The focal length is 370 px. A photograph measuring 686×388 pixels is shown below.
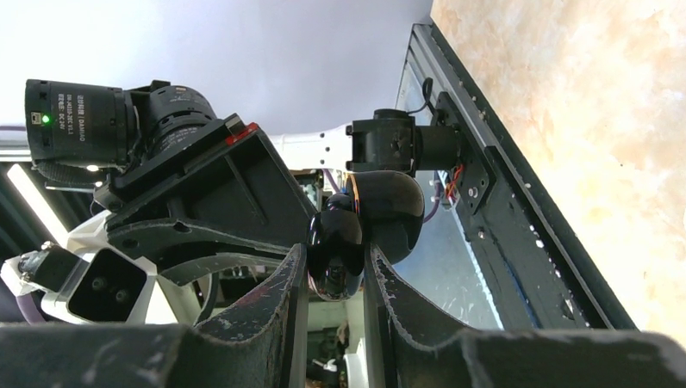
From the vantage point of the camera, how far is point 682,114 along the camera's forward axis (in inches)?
8.83

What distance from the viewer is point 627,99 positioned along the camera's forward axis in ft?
0.857

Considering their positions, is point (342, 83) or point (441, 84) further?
point (342, 83)

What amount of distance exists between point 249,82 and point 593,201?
644 mm

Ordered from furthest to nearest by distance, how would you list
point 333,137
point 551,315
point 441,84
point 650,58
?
point 441,84 → point 333,137 → point 551,315 → point 650,58

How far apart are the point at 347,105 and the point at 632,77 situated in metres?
0.604

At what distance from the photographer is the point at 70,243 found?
22.8 centimetres

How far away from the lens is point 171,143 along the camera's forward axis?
23.2 cm

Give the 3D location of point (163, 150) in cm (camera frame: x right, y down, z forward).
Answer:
(-11.2, -2.7, 23.3)

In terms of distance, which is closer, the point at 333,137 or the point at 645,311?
the point at 645,311

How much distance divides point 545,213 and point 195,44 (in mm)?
644

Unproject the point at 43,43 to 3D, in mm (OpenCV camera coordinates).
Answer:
(-525, -264, 658)

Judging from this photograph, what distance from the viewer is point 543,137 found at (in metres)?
0.354

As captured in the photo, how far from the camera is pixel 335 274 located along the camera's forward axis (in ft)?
0.434

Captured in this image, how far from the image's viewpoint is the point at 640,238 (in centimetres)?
25.3

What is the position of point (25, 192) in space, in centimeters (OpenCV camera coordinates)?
(-217.7, -1.2, 256.0)

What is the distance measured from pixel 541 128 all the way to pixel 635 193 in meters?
0.118

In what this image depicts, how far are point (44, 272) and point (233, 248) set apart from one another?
10.9 cm

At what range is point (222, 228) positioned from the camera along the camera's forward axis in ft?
0.618

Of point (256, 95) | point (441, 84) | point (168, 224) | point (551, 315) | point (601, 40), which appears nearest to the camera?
point (168, 224)

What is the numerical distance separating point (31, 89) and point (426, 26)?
62.6 centimetres

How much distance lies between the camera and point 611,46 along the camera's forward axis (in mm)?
273

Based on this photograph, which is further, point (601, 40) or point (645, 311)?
point (601, 40)
